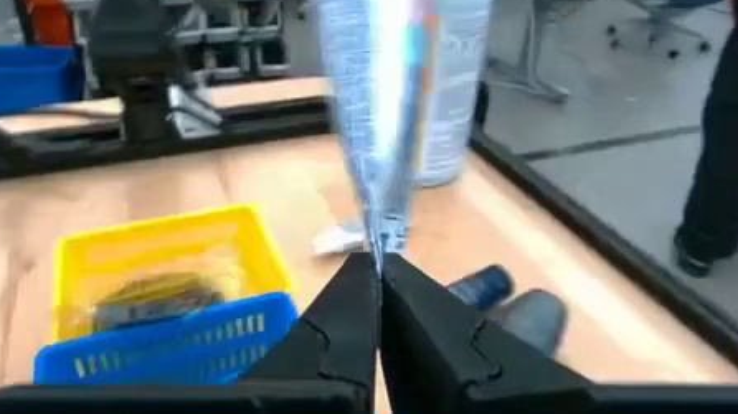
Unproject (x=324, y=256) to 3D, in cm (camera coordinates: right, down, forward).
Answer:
(-4.1, 4.4, 47.4)

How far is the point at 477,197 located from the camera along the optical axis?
574 millimetres

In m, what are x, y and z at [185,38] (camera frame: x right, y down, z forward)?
(-0.730, -0.669, 2.030)

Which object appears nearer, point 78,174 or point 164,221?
point 164,221

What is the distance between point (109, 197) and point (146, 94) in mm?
122

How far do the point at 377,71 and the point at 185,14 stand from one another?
2.178 metres

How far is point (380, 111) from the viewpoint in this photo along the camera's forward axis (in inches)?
4.09

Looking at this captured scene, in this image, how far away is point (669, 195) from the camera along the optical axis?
89.76 inches

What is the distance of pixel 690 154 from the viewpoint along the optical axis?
2.599 m

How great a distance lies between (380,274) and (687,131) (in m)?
3.174

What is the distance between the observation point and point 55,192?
520mm

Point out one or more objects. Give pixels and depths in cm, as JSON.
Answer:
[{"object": "white tube", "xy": [387, 32], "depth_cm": 10.5}]

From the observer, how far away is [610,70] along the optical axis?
11.499 feet

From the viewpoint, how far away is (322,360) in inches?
2.49

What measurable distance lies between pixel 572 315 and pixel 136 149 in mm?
467

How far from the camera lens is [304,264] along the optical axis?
1.519ft

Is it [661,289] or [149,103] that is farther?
[149,103]

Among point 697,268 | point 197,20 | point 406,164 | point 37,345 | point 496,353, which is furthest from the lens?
point 197,20
